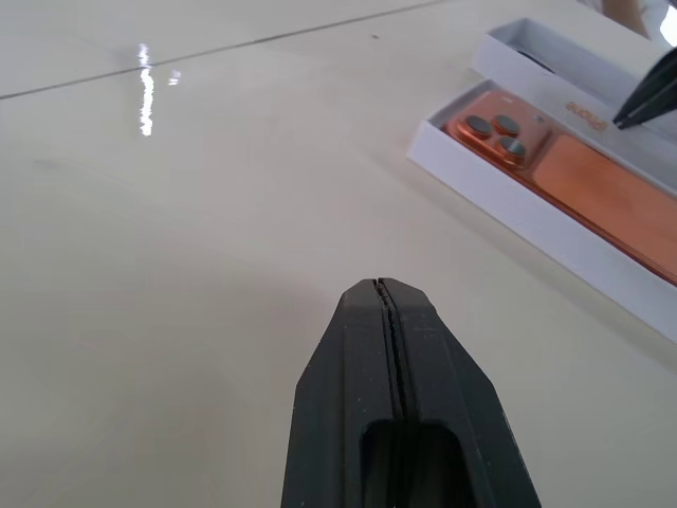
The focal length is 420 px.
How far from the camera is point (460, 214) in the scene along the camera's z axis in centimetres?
19.4

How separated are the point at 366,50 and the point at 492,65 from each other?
94 mm

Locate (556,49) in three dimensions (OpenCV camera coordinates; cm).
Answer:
(17.2, -16.2, 32.8)

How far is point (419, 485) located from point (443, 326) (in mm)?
26

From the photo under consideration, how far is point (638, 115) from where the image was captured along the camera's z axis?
24.8 centimetres

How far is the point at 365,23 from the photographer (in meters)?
0.31

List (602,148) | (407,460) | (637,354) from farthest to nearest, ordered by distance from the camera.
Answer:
1. (602,148)
2. (637,354)
3. (407,460)

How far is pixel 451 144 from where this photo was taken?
0.19 m

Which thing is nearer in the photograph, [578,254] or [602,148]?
[578,254]

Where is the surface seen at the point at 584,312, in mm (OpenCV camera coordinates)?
(103, 25, 174)

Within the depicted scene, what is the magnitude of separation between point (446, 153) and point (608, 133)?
14.9cm

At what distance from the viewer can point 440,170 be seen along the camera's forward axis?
0.666ft

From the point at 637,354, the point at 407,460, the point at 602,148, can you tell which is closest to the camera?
the point at 407,460

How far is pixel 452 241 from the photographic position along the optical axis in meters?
0.18

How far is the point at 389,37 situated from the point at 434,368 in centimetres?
30.1

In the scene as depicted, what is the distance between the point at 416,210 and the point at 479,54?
18.3 cm

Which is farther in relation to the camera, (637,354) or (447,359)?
(637,354)

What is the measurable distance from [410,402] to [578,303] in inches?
5.85

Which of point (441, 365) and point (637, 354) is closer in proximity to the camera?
point (441, 365)

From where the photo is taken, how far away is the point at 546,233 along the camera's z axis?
18.8 centimetres

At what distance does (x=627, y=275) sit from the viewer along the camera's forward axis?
176mm

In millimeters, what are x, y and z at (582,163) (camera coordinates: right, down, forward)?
(126, -47, 216)

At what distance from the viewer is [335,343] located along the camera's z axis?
7.2 centimetres
